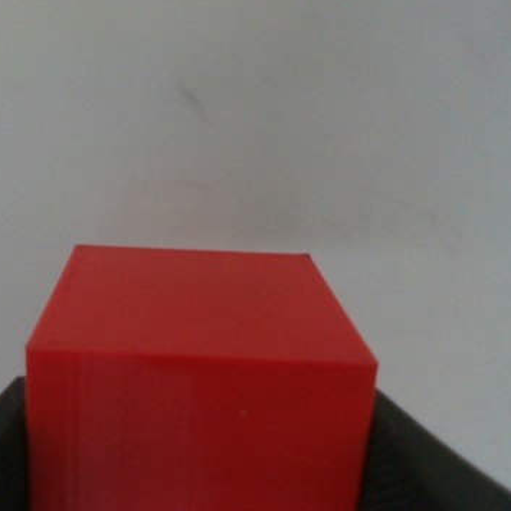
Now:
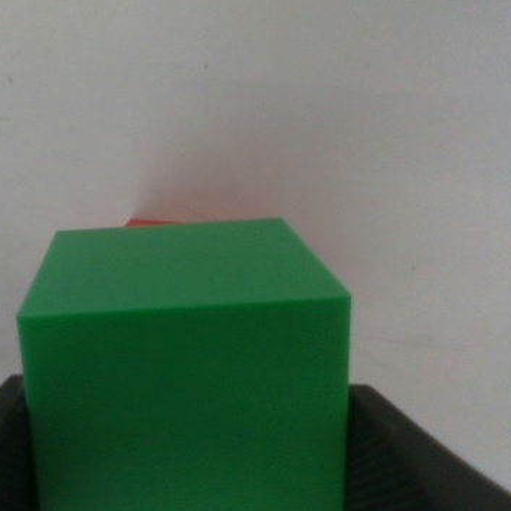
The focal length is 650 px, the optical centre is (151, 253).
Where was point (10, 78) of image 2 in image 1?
out of view
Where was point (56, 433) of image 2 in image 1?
moved
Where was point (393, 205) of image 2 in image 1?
out of view
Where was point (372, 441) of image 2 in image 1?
on the gripper
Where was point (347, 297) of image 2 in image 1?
moved
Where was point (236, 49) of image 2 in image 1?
out of view
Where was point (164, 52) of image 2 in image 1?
out of view
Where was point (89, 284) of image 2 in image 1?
moved
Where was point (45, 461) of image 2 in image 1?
moved
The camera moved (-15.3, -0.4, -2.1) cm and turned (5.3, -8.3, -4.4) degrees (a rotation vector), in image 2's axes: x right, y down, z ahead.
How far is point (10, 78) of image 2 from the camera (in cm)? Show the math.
In image 1: out of view, so can't triangulate
Estimated depth ≈ 20.9 cm
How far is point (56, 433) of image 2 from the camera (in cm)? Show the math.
In image 1: it moved, so can't triangulate
Estimated depth ≈ 10.3 cm
